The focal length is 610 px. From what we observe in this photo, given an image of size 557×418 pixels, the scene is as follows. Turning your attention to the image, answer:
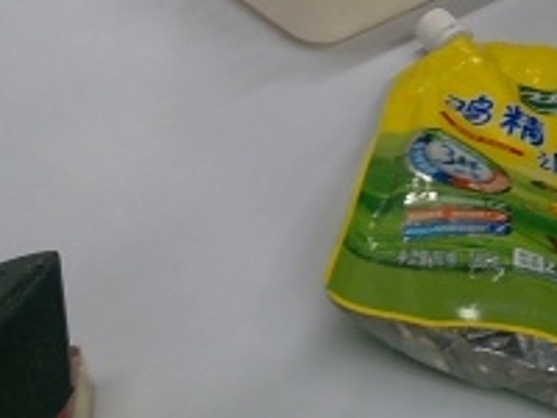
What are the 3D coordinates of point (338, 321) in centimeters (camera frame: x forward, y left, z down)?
(20.7, -2.1, 3.9)

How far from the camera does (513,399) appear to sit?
0.626ft

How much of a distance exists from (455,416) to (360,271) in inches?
2.11

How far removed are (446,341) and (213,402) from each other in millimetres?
74

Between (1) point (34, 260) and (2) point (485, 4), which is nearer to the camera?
(1) point (34, 260)

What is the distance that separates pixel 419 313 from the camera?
0.591 feet

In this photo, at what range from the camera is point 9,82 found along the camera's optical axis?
29.0cm

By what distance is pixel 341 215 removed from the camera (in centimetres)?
24.1

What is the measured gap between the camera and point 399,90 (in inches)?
10.94

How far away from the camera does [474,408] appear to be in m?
0.188

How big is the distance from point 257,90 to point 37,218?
0.120 meters

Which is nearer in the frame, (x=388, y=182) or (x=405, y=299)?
(x=405, y=299)

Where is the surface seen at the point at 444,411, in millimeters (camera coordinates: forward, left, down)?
(187, -52, 63)

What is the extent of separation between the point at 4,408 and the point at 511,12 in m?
0.357

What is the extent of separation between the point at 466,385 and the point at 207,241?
10.5 centimetres

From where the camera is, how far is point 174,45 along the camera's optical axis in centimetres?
31.7

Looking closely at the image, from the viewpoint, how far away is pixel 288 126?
0.910 ft

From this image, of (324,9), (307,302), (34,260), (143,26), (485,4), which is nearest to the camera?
(34,260)

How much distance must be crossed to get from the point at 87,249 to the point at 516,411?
15.8 centimetres

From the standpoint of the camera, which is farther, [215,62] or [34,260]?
[215,62]

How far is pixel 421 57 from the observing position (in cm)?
32.0

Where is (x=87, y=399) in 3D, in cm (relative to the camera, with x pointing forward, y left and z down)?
(17.5, 5.7, 5.7)

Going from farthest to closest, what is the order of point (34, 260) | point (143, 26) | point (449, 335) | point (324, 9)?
point (143, 26) → point (324, 9) → point (449, 335) → point (34, 260)
